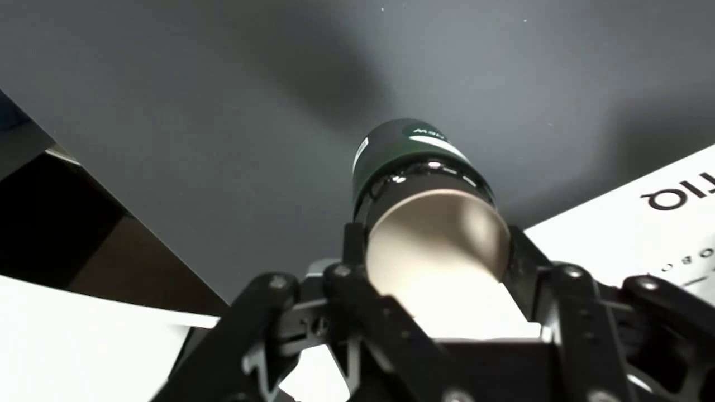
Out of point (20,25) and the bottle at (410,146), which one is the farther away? point (20,25)
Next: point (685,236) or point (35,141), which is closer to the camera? point (685,236)
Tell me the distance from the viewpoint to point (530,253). 138 millimeters
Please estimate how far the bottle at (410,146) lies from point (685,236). 286 millimeters
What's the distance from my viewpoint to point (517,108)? 361 millimeters
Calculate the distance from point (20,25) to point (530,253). 397 millimeters
